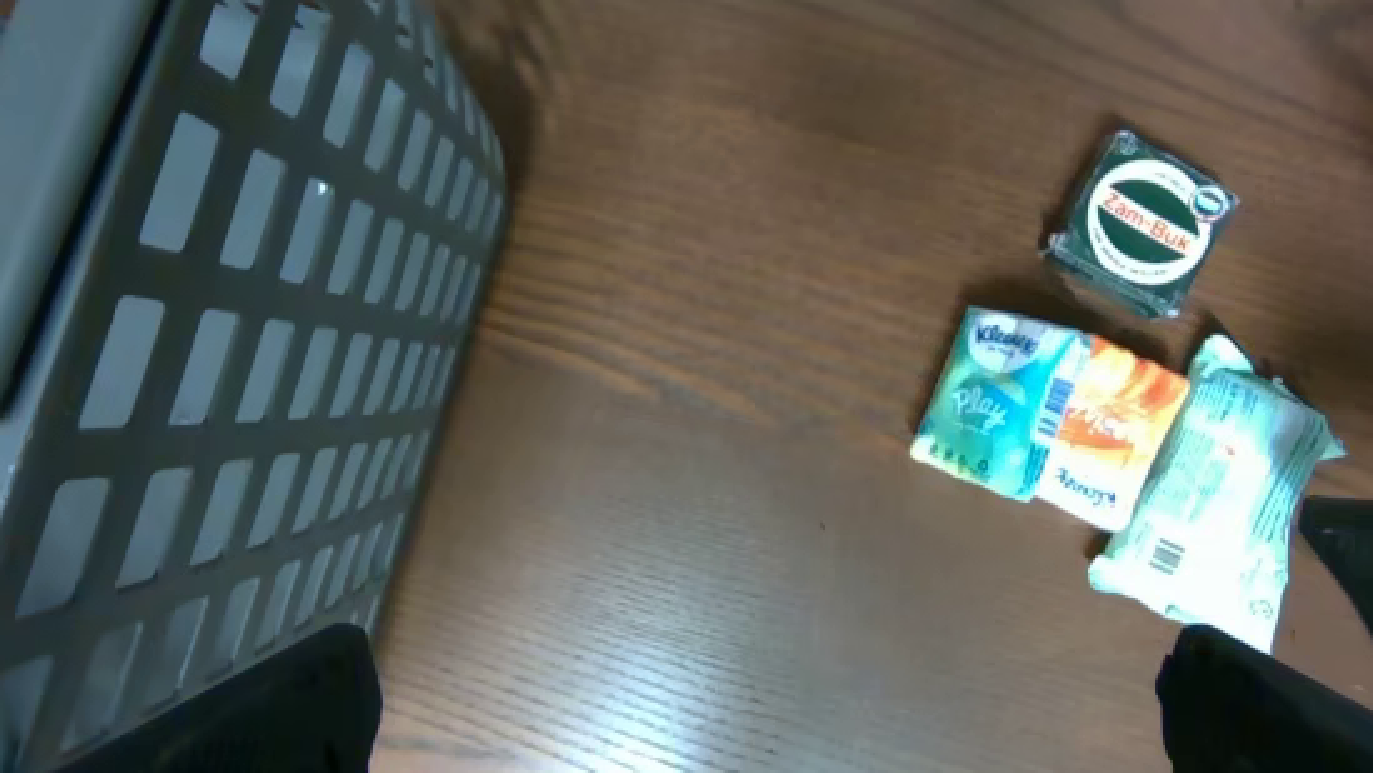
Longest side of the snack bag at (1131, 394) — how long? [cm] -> 7.3
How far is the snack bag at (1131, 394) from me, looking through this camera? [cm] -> 35.1
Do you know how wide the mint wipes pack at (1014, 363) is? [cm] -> 5.3
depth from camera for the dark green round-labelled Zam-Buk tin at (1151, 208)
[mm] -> 359
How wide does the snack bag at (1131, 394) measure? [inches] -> 1.6
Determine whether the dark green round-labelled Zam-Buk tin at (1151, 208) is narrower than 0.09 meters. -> yes
